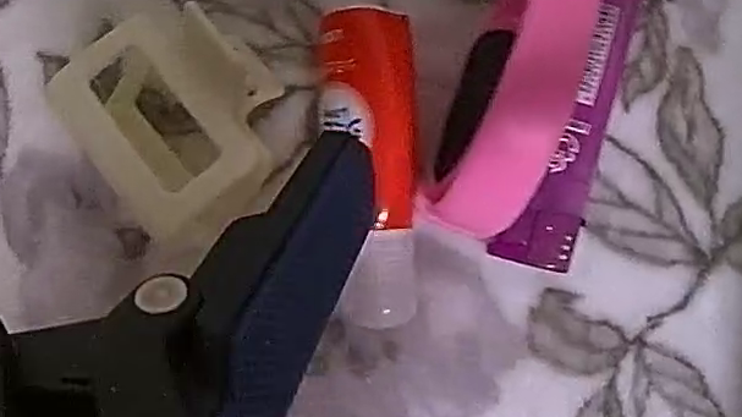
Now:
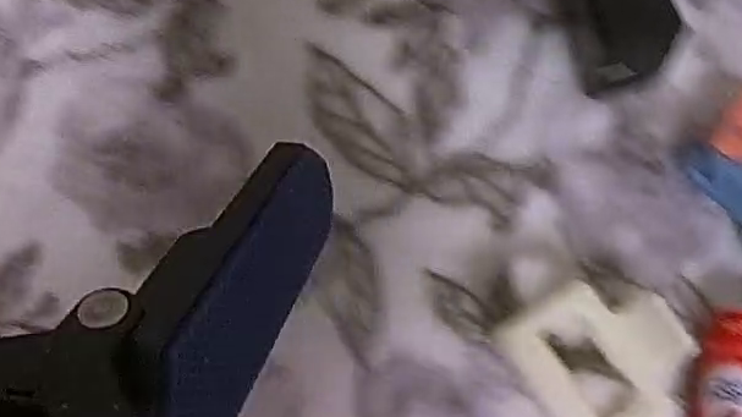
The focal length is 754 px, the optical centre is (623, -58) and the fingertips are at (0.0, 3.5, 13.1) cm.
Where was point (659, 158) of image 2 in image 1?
out of view
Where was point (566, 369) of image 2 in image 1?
[149, 132]
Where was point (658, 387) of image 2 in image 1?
[233, 126]
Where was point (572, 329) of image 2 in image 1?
[141, 78]
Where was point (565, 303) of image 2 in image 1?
[113, 46]
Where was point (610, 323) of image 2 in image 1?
[170, 58]
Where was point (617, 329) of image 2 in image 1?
[178, 64]
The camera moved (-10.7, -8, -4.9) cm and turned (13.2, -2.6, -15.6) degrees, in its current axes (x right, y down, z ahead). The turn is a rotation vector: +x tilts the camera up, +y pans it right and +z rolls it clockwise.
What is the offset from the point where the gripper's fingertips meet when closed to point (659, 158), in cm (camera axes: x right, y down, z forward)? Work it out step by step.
Same point in image 1: out of view, so can't triangulate
Estimated depth ~ 25.9 cm
Right of the camera ~ 1.3 cm
Down from the camera ~ 7.6 cm
From the fingertips = (right, down, depth) - fingertips = (1.3, 7.6, 25.9) - (0.0, 3.5, 13.1) = (1.3, 4.1, 12.8) cm
If I closed now, would that point be between the fingertips? no
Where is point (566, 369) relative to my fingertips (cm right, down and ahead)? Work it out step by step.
Same point in image 1: (149, 132)
Lens distortion: too large to triangulate
Estimated depth ~ 19.0 cm
Right of the camera ~ -1.6 cm
Down from the camera ~ 12.2 cm
From the fingertips = (right, down, depth) - fingertips = (-1.6, 12.2, 19.0) - (0.0, 3.5, 13.1) = (-1.6, 8.7, 5.9) cm
If I closed now, would that point be between the fingertips? no
